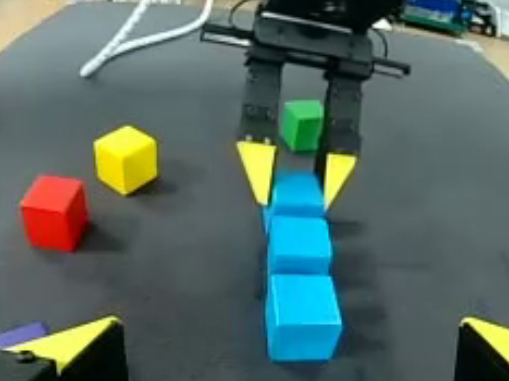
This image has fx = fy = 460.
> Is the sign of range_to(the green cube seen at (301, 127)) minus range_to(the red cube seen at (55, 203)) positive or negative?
positive
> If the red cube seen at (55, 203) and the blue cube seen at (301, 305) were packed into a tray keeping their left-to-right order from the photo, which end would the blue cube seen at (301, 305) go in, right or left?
right
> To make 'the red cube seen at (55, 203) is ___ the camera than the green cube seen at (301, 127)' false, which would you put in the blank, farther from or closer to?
farther from
